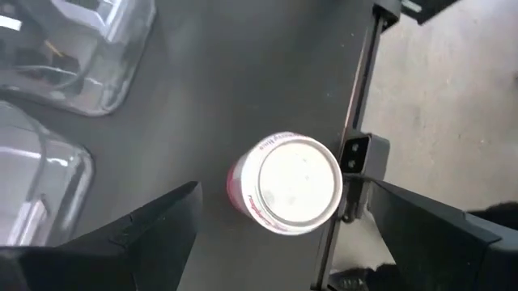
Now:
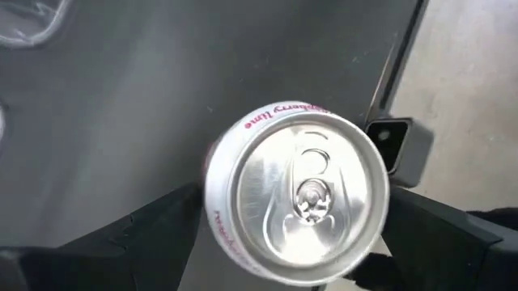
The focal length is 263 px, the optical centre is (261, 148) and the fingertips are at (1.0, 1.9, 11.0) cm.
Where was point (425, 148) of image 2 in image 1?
[385, 154]
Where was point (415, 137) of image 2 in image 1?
[375, 146]
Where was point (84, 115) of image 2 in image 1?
[141, 154]
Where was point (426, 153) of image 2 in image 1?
[386, 157]
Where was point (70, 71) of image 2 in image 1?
[131, 127]
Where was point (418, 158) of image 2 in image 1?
[380, 162]
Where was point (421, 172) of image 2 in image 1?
[385, 171]
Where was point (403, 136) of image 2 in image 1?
[366, 147]
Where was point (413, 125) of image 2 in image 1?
[373, 138]
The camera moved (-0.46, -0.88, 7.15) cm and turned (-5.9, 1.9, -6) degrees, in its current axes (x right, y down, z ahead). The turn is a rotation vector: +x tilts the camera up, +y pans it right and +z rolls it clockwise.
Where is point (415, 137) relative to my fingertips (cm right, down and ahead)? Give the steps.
In image 1: (375, 146)
Lens distortion: small
With the camera's turn undone = (375, 146) rotated by (5.9, -1.9, 6) degrees = (366, 130)
Disparity in x = 366 − 415 = -49 px
Pixels from centre = 366 − 261 = 105 px
Depth = (focal length × move right − pixels from centre × move ahead) ÷ disparity = (263 × (-0.46) − 105 × 7.15) ÷ (-49) = (-120.98 − 750.75) ÷ (-49) = -871.73 ÷ (-49) = 17.8 cm
Right of the camera ≈ 10.6 cm
Down from the camera ≈ -0.8 cm
Offset = (right, down, depth) − fingertips = (10.6, -0.8, 17.8) − (1.0, 1.9, 11.0) = (9.6, -2.7, 6.8) cm
If I closed now, would that point be between the fingertips? no
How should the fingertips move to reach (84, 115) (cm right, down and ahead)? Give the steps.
In image 1: (141, 154)
Lens distortion: small
With the camera's turn undone = (141, 154) rotated by (5.9, -1.9, 6) degrees = (131, 113)
Disparity in x = 131 − 84 = 47 px
Pixels from centre = 131 − 261 = -130 px
Depth = (focal length × move right − pixels from centre × move ahead) ÷ disparity = (263 × (-0.46) − (-130) × 7.15) ÷ 47 = (-120.98 − (-929.5)) ÷ 47 = 808.52 ÷ 47 = 17.2 cm
Right of the camera = (x − centre x) × depth ÷ focal length = (84 − 261) × 17.2 ÷ 263 = -11.6 cm
Down from the camera = (y − centre y) × depth ÷ focal length = (115 − 148) × 17.2 ÷ 263 = -2.2 cm
Offset = (right, down, depth) − fingertips = (-11.6, -2.2, 17.2) − (1.0, 1.9, 11.0) = (-12.6, -4.1, 6.2) cm
If I closed now, would that point be between the fingertips? no
